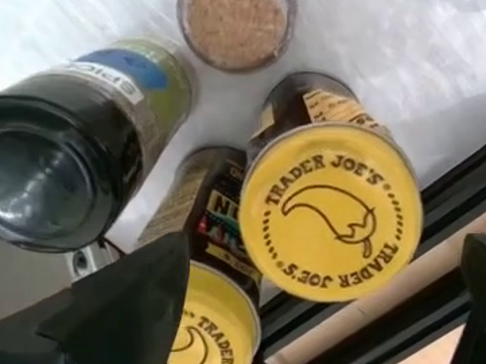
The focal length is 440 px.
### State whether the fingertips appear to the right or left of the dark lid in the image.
Right.

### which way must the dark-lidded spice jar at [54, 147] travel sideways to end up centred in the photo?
Right.

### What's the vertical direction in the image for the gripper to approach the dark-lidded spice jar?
Up.

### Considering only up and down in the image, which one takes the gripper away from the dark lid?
Down.

